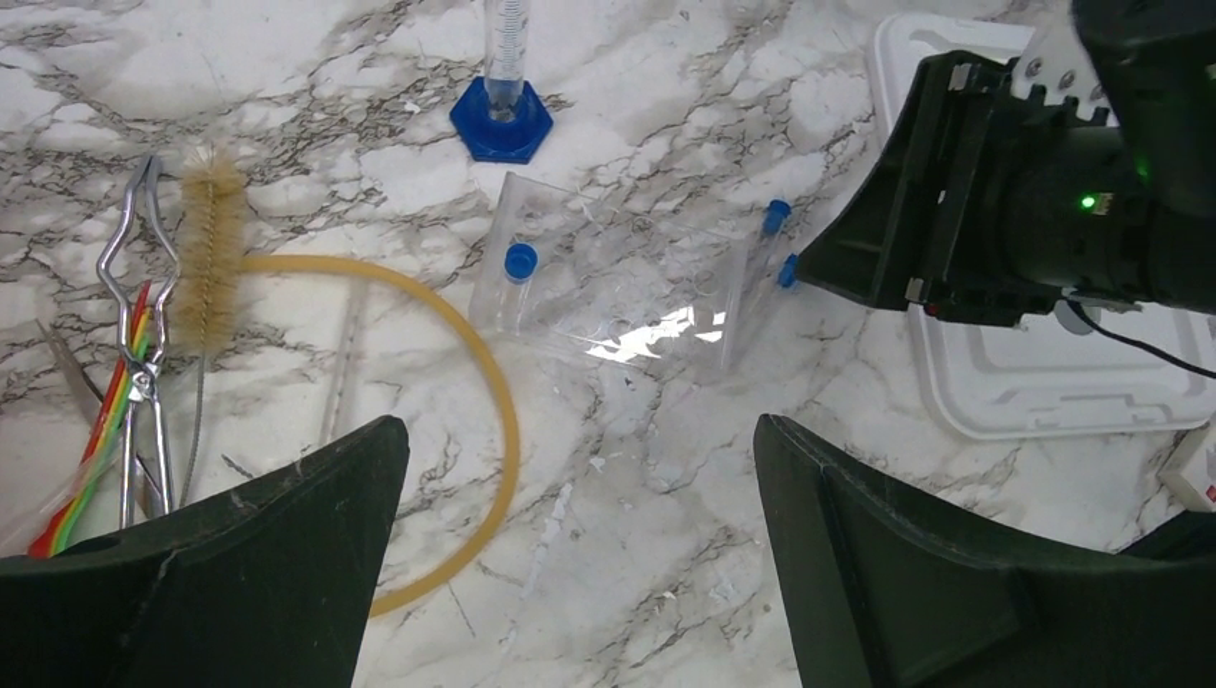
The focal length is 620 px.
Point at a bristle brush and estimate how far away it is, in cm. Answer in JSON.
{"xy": [212, 179], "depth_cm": 28.8}
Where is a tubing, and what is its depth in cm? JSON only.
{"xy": [260, 264], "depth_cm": 30.7}
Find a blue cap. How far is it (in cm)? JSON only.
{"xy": [521, 258], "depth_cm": 25.3}
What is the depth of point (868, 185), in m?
0.282
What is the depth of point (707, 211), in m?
0.370
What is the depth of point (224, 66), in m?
0.330
